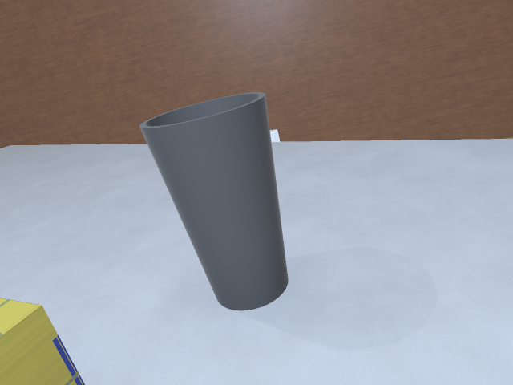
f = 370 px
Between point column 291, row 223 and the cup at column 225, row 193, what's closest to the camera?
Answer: the cup at column 225, row 193
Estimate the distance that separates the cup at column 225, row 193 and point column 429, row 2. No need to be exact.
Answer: around 2.9 m
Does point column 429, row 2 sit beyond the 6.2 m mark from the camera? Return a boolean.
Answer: false
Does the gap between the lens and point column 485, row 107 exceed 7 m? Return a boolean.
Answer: false
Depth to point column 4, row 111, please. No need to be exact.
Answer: around 3.1 m
